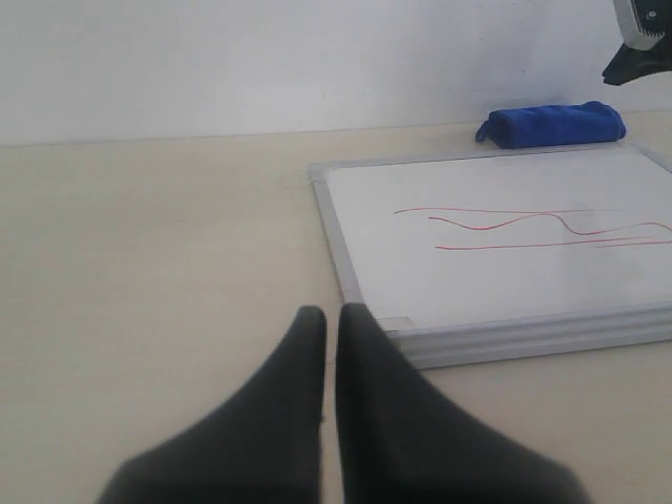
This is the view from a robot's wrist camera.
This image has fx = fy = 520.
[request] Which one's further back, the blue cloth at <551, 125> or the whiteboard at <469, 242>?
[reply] The blue cloth
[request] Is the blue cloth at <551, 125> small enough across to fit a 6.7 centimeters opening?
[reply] Yes
